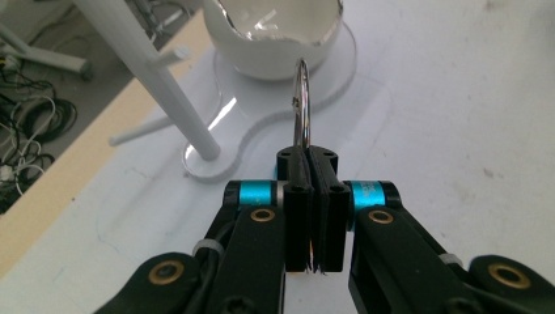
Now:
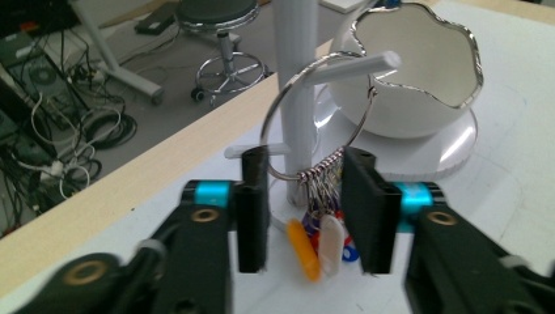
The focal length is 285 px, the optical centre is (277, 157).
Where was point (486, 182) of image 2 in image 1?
[365, 98]
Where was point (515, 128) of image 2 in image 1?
[391, 42]
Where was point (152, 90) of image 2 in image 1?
[78, 66]
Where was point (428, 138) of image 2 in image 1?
[315, 70]
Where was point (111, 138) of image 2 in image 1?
[53, 127]
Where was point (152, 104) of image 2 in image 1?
[84, 80]
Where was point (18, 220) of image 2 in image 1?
out of view
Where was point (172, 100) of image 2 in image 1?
[103, 71]
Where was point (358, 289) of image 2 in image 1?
hidden
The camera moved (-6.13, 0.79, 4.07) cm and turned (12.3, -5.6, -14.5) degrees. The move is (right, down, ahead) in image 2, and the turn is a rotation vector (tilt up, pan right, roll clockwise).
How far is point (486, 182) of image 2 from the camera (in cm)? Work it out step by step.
In image 1: (365, 98)
Lens distortion: small
Corrected for the turn = (365, 98) rotated by (-12.3, 5.6, 14.5) degrees = (400, 186)
Parallax in x = 400 - 486 = -86 px
Pixels from centre = 400 - 277 = 123 px
Depth = (focal length · move right - pixels from centre · move ahead) / parallax = (285 · (-6.13) - 123 · 4.07) / (-86) = (-1747.05 - 500.61) / (-86) = -2247.66 / (-86) = 26.1 cm
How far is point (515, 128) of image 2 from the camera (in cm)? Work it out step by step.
In image 1: (391, 42)
Lens distortion: small
Corrected for the turn = (391, 42) rotated by (-12.3, 5.6, 14.5) degrees = (436, 139)
Parallax in x = 436 - 515 = -79 px
Pixels from centre = 436 - 277 = 159 px
Depth = (focal length · move right - pixels from centre · move ahead) / parallax = (285 · (-6.13) - 159 · 4.07) / (-79) = (-1747.05 - 647.13) / (-79) = -2394.18 / (-79) = 30.3 cm
